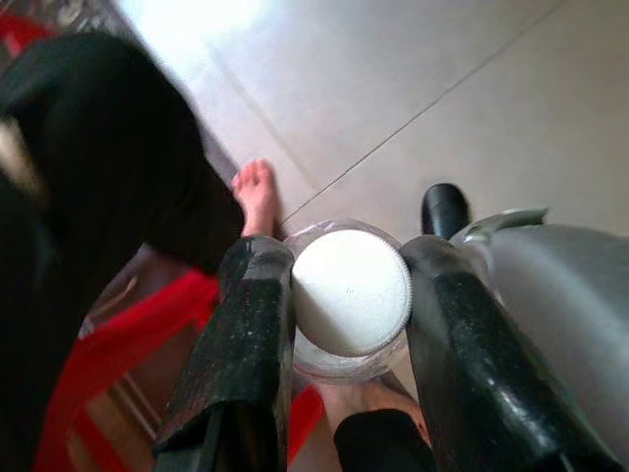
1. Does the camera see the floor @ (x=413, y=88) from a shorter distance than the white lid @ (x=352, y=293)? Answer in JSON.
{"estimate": false}
